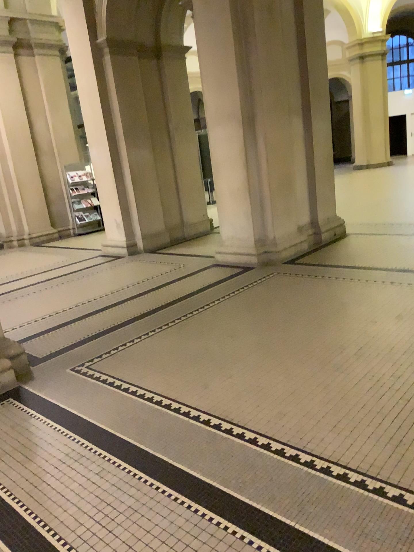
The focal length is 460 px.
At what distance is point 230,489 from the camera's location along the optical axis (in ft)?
6.46

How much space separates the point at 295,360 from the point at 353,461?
1.05 metres

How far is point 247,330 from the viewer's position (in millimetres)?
3676

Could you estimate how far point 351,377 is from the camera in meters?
2.73

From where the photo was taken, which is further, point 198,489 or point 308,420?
point 308,420

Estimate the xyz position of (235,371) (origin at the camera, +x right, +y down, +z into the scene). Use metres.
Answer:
(0.19, 0.67, 3.03)

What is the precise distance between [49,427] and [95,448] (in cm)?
41

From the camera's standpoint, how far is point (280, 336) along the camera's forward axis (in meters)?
3.46

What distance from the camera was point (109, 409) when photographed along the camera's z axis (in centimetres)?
273

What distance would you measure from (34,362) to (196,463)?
6.37ft

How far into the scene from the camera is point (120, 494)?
2031 millimetres

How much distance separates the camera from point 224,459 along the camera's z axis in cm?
217

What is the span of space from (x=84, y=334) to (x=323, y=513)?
2.77 meters

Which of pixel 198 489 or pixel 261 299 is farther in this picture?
pixel 261 299

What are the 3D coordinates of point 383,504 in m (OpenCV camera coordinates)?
(0.69, 0.91, 1.77)

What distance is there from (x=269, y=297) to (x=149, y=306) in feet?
3.93

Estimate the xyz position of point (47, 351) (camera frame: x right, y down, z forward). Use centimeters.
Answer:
(-130, 67, 377)

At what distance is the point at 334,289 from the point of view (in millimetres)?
4367

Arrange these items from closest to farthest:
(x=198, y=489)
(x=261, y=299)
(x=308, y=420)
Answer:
(x=198, y=489)
(x=308, y=420)
(x=261, y=299)

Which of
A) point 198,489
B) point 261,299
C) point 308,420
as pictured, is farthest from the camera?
point 261,299

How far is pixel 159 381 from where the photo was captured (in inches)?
119

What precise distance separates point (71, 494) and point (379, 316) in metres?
2.55
